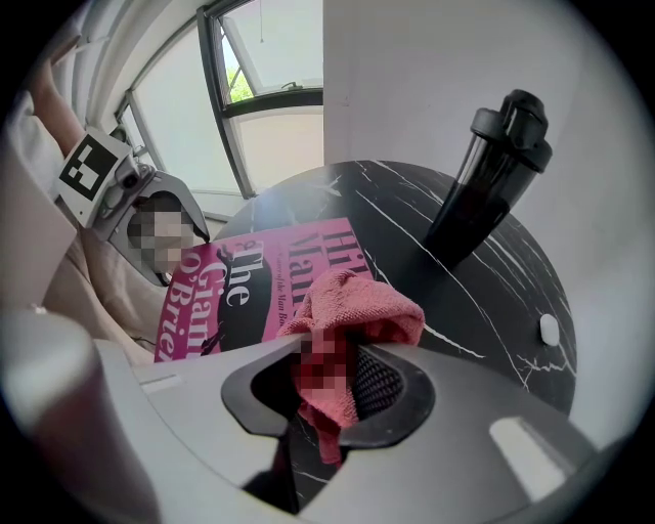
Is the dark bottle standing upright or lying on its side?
Standing upright

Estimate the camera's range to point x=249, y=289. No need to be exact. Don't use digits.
fourteen centimetres

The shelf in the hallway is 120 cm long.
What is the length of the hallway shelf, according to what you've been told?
120 cm

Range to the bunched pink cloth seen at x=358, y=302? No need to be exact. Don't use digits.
nine centimetres

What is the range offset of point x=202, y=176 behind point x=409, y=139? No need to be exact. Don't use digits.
one hundred three centimetres

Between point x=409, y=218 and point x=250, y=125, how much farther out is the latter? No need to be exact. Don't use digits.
sixty-six centimetres

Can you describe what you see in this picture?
A gripper is holding a pink cloth over a round black table with white veins, where a magenta book and a dark bottle also sit, while a second gripper with a black-and-white marker is visible on the left near some windows.

